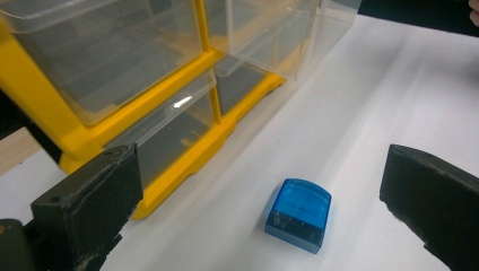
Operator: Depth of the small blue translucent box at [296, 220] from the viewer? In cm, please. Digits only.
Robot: 22.0
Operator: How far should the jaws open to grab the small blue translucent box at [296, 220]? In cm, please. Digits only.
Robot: 4.8
